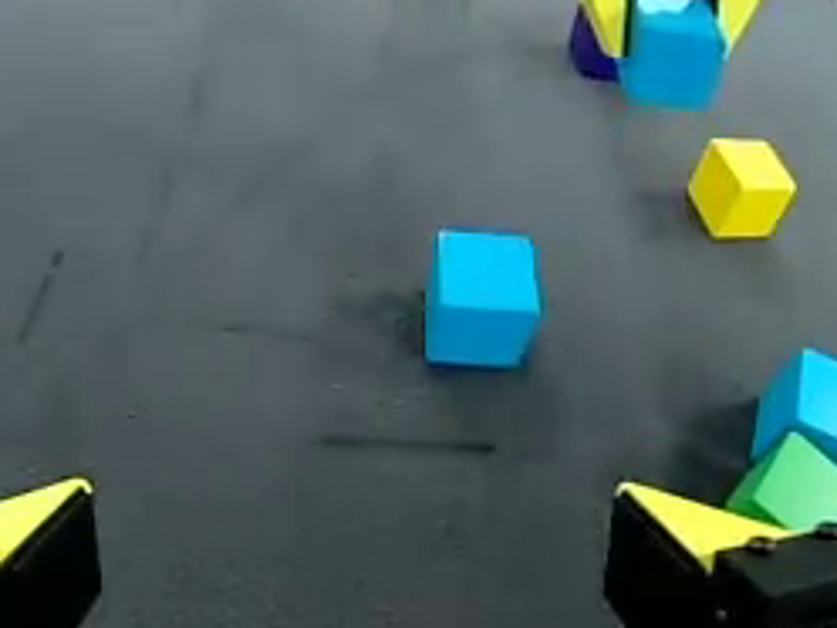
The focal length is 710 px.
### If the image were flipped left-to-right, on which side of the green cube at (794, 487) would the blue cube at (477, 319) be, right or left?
right

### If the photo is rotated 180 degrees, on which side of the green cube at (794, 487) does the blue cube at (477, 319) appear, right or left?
right

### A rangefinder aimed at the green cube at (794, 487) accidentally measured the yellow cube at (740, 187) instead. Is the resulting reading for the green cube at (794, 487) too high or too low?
too high

